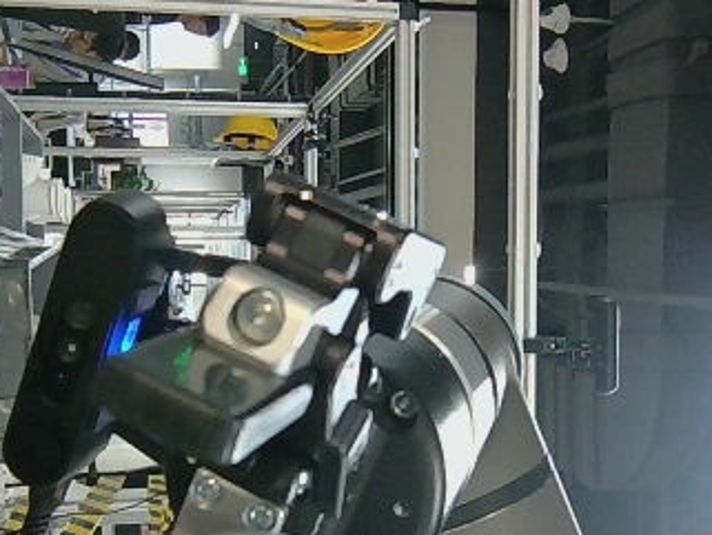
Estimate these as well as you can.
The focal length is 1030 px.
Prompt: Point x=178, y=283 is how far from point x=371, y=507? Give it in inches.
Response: Around 3.5 in.

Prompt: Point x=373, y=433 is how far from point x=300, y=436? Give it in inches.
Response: Around 2.4 in.

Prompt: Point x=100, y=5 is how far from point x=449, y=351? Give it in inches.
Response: Around 62.1 in.

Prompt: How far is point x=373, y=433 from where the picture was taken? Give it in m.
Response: Approximately 0.249 m.

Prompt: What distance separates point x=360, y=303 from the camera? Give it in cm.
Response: It's roughly 17.5 cm from the lens.

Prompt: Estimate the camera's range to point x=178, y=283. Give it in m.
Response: Roughly 0.291 m from the viewpoint.

